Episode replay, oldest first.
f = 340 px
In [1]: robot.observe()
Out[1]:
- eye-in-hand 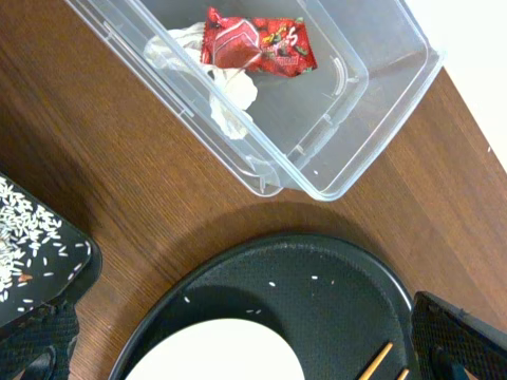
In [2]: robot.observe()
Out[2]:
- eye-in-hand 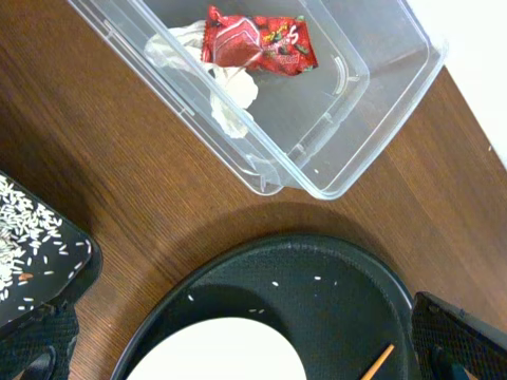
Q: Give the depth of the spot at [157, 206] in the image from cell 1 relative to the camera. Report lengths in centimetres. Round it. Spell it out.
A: Thirty centimetres.
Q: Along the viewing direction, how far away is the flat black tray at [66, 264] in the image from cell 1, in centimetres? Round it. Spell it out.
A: Twenty-seven centimetres.
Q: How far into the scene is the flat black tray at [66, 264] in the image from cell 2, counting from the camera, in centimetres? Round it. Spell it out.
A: Twenty-seven centimetres.
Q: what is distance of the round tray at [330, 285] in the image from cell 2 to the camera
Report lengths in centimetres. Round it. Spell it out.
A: Thirty-seven centimetres.
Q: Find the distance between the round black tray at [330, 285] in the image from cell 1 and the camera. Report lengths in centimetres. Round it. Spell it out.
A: Thirty-seven centimetres.
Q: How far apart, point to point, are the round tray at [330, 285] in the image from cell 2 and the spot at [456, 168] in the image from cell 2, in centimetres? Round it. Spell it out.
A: Twenty-four centimetres.
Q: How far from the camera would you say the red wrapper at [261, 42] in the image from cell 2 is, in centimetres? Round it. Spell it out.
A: Thirty-one centimetres.
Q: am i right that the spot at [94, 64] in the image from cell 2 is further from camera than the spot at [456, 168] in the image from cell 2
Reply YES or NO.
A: NO.
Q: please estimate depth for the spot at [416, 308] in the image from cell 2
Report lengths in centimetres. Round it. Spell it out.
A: Nine centimetres.
